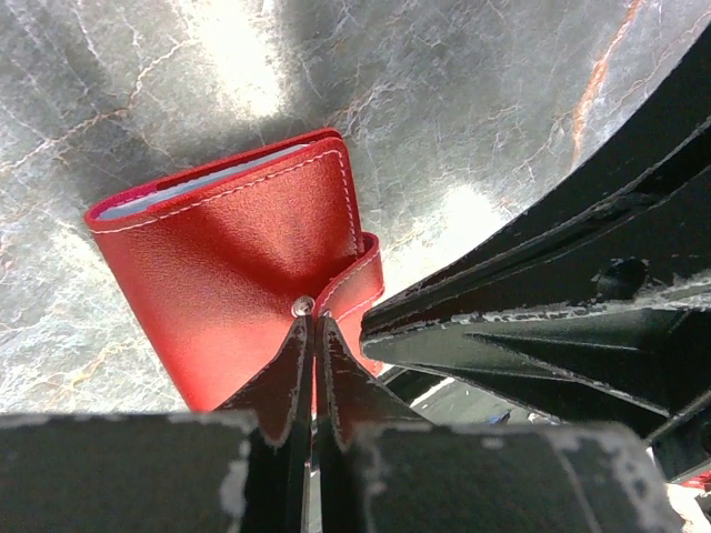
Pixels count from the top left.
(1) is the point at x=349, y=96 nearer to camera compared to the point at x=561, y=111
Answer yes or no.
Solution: yes
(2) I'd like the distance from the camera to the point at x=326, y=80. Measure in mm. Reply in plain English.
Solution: It's about 143 mm away.
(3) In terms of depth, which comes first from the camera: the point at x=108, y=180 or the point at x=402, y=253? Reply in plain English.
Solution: The point at x=108, y=180.
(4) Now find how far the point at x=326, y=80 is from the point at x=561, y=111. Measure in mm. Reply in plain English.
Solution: ~103 mm
